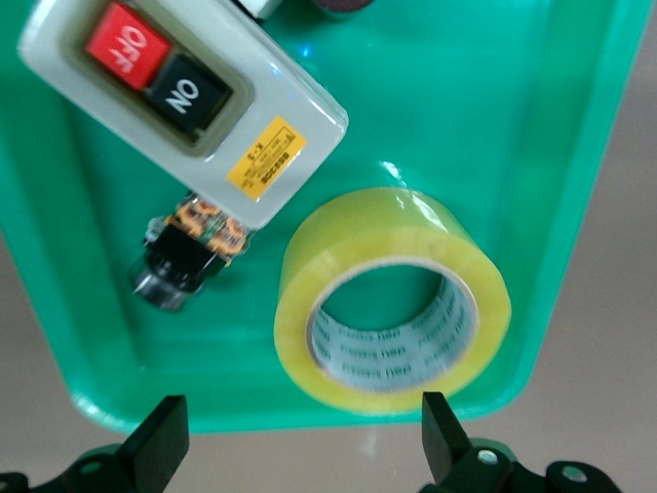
Is the claim 'the green plastic tray at (479, 103) is not on the left side of the photo' correct?
Answer:
Yes.
Which direction of camera yaw, left or right, would take the green plastic tray at (479, 103) farther from the middle of the image?
Answer:
Left.
